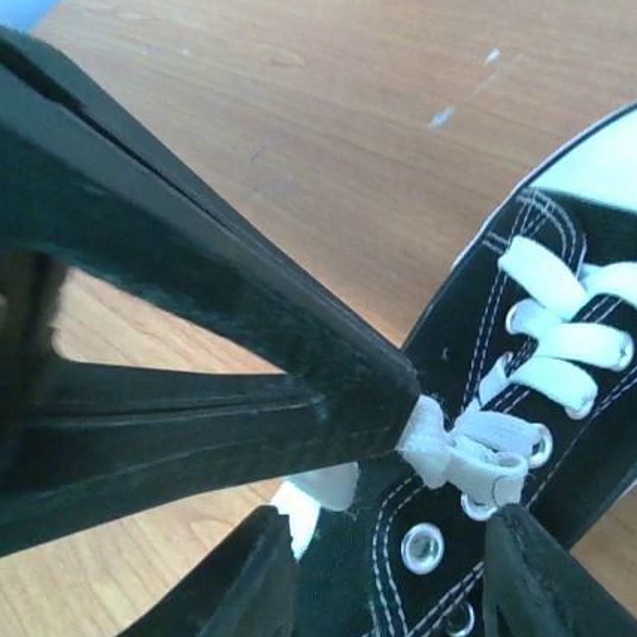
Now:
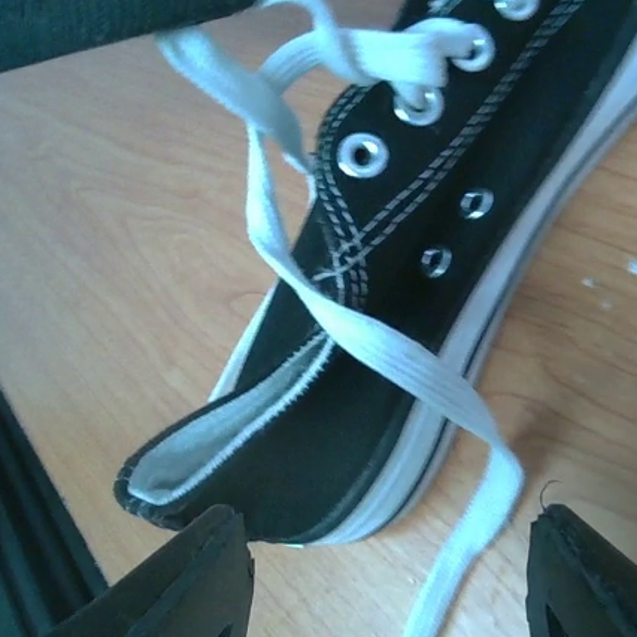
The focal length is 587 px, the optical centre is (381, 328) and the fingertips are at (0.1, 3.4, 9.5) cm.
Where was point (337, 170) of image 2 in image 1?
[396, 561]
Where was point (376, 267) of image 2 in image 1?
out of view
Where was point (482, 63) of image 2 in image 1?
[544, 459]
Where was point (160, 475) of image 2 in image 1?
out of view
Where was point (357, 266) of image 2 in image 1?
out of view
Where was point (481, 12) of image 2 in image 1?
[550, 414]
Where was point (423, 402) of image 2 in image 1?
out of view
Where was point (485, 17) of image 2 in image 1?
[553, 418]
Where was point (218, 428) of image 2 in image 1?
out of view
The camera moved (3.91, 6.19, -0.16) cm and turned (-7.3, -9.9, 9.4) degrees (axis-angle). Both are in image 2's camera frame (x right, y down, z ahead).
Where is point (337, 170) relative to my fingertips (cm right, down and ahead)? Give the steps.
Match in image 1: (396, 561)
Lens distortion: small
With the camera's turn undone = (396, 561) rotated by (7.3, 9.9, -9.4) degrees = (528, 469)
Parallax in y = 469 - 170 = 299 px
Pixels from centre = 469 - 328 = 141 px
Depth = (focal length × move down - pixels from centre × move ahead) / parallax = (587 × 6.19 - 141 × (-0.16)) / 299 = (3633.53 - (-22.56)) / 299 = 3656.09 / 299 = 12.2 cm
Right of the camera = (x - centre x) × depth / focal length = (337 - 381) × 12.2 / 587 = -0.9 cm
Down from the camera = (y - centre y) × depth / focal length = (170 - 328) × 12.2 / 587 = -3.3 cm
From the fingertips = (right, down, depth) - fingertips = (-0.9, -3.3, 12.2) - (0.1, 3.4, 9.5) = (-1.0, -6.7, 2.7) cm
Would the fingertips close on that exact spot? no
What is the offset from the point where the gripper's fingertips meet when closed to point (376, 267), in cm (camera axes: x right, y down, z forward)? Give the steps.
Match in image 1: out of view, so can't triangulate
Depth ≈ 12.5 cm
Right of the camera = (x - centre x) × depth / focal length = (376 - 381) × 12.5 / 587 = -0.1 cm
Down from the camera = (y - centre y) × depth / focal length = (267 - 328) × 12.5 / 587 = -1.3 cm
From the fingertips = (right, down, depth) - fingertips = (-0.1, -1.3, 12.5) - (0.1, 3.4, 9.5) = (-0.2, -4.7, 3.0) cm
Would the fingertips close on that exact spot? no
